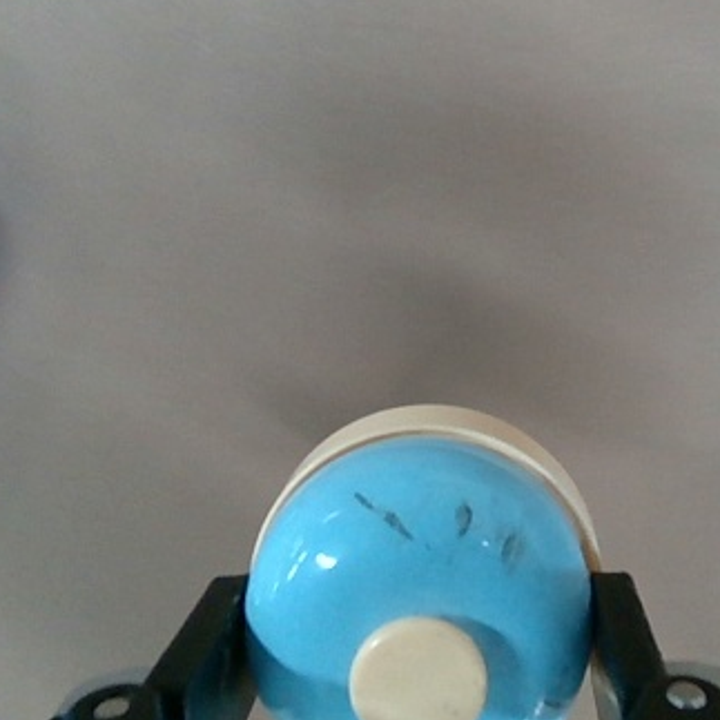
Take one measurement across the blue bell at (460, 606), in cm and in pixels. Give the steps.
Real size ~ 5.4 cm
Edges: (250, 585), (589, 620)
Apparent size = sqrt((589 - 250)**2 + (620 - 585)**2) = 341 px
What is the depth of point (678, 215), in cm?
25.1
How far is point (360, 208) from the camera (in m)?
0.273
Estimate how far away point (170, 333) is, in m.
0.293
